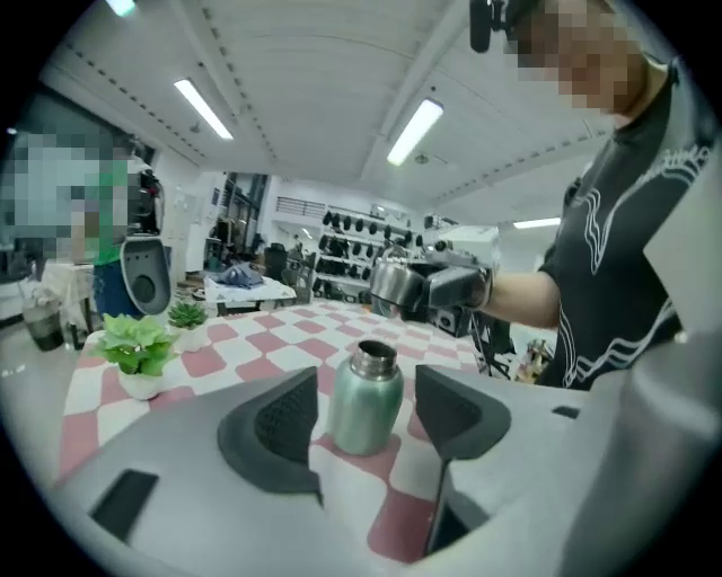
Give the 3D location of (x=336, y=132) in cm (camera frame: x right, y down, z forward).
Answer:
(-39.1, -227.3, 200.2)

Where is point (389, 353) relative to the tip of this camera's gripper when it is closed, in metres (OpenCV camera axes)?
(0.016, 0.007, 0.034)

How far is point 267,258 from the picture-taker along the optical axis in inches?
110.69

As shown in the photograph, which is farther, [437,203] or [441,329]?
[437,203]

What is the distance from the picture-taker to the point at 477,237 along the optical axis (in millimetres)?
200

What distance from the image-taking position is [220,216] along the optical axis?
3.71 meters

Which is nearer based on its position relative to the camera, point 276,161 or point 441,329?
point 441,329

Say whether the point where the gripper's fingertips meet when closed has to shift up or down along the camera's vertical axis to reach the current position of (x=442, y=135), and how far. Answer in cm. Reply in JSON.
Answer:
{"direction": "up", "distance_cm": 203.3}

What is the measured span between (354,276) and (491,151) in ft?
9.81

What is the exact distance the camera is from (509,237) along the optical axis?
430.7cm

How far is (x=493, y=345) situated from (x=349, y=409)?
204.3cm

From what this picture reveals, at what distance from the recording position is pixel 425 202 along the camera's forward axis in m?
3.72

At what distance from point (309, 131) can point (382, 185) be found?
1.95 meters

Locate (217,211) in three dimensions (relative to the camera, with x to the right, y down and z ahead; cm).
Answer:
(-393.2, -200.6, 354.1)

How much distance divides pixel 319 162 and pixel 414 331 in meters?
3.69

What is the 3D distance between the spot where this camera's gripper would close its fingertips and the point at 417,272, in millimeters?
151

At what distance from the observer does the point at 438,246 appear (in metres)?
0.23

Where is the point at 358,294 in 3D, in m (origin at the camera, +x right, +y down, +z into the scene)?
(-0.101, 0.187, 3.445)

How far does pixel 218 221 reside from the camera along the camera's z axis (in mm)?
3634

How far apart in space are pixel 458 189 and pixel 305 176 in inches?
125.81

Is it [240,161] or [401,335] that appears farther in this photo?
[240,161]

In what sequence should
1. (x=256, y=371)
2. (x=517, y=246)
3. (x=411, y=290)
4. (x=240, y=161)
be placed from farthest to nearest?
(x=517, y=246), (x=240, y=161), (x=256, y=371), (x=411, y=290)

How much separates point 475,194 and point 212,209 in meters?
6.10

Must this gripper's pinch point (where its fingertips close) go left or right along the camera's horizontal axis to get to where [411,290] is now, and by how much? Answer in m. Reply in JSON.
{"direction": "right", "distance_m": 0.032}

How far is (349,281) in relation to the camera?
302.4 cm

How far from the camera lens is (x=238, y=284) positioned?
1148 millimetres

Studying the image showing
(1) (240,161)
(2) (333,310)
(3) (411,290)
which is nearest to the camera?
(3) (411,290)
